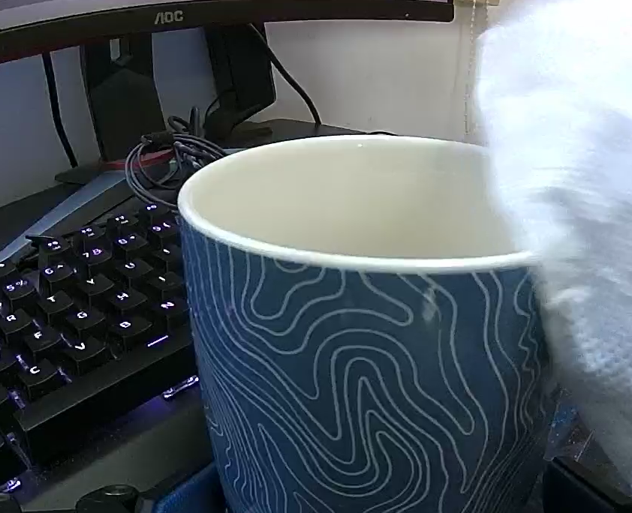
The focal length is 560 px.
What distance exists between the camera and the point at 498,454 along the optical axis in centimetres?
8.9

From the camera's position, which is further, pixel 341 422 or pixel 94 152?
pixel 94 152

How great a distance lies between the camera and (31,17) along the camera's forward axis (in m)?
0.298

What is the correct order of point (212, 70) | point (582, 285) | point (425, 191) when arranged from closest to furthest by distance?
point (582, 285) → point (425, 191) → point (212, 70)

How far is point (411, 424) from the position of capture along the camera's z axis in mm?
83

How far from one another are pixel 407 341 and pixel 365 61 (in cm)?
74.0

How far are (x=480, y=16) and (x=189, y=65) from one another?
0.648 meters

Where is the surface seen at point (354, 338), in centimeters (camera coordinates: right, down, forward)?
(0.5, 1.2, 7.9)

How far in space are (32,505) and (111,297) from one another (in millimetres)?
89

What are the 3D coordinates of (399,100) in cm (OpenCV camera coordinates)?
(12.4, -24.4, 84.2)

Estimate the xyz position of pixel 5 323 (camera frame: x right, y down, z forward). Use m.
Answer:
(-0.118, 0.021, 0.187)

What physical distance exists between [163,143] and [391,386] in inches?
14.92

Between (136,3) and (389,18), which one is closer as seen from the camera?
(136,3)

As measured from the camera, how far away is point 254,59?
55.0cm

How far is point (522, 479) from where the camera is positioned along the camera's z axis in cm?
9.9

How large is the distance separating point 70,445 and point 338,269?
117 millimetres

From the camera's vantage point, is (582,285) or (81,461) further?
(81,461)

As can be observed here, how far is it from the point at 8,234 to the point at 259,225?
1.068 ft

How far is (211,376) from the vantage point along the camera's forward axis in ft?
0.327

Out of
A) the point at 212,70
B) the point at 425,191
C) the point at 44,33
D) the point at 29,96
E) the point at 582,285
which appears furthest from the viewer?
the point at 212,70

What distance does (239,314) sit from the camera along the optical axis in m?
0.086

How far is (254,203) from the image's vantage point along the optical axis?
0.399ft

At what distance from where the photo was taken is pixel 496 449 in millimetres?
88
